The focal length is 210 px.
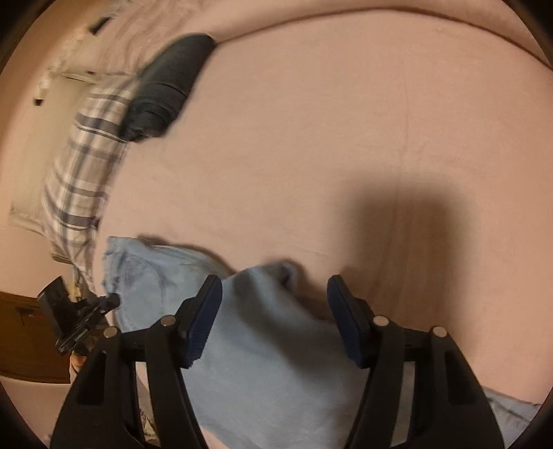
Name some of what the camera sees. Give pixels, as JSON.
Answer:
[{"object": "pants", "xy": [270, 345]}, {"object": "wooden cabinet", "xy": [20, 338]}]

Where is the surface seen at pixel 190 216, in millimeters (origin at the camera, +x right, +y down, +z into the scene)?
(-89, -12, 209)

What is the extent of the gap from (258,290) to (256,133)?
13.9cm

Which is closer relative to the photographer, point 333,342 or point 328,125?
point 333,342

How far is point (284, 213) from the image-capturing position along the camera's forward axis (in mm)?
154

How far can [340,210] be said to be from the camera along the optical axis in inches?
5.26

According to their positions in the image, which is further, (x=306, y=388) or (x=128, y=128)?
(x=128, y=128)

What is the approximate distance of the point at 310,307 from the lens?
0.132 m

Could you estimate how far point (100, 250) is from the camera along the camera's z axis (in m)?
0.394

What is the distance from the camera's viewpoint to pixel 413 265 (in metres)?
0.104

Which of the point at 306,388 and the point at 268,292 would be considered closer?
the point at 306,388

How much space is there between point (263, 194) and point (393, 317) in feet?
0.425

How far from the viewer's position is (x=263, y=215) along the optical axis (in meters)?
0.163

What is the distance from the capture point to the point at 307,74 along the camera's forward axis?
6.64 inches

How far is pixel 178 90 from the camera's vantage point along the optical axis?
0.838 feet

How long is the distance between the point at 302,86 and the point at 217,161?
0.374 ft

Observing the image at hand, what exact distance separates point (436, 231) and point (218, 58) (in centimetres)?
39.7

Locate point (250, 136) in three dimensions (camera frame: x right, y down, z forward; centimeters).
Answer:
(-2.4, -8.7, 18.8)
